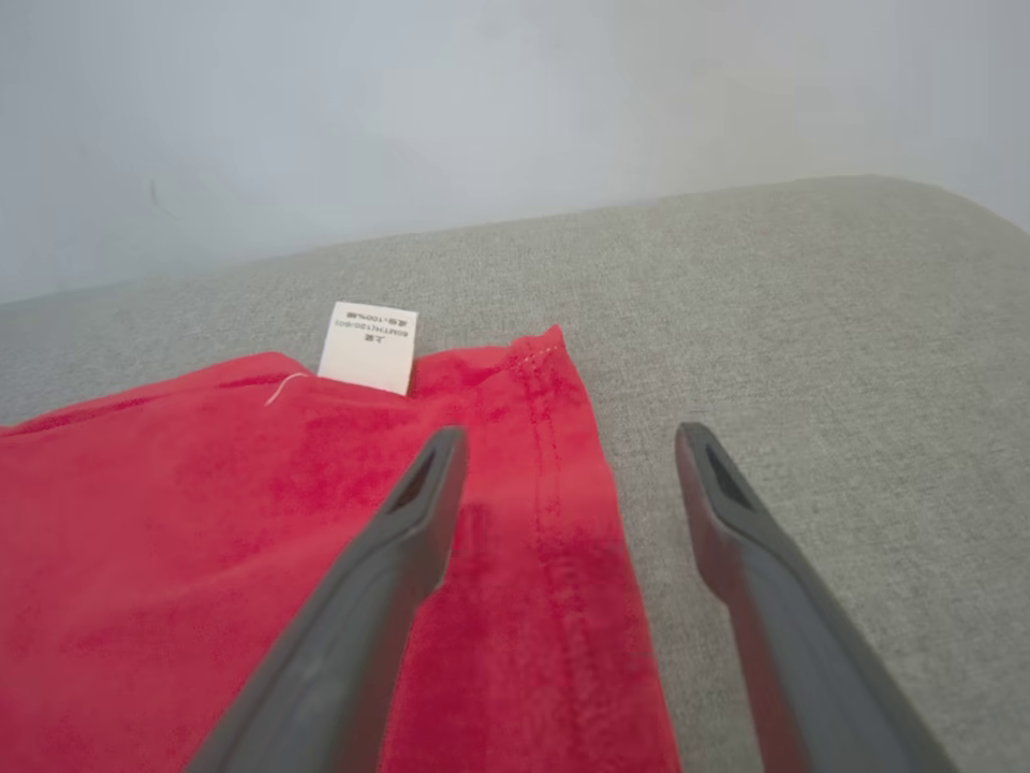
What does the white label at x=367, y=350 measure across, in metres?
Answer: 0.028 m
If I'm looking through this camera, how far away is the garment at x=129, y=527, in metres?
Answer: 0.138 m
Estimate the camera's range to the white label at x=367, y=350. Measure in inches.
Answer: 6.7 in
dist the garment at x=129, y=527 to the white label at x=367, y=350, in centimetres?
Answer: 7.9 cm
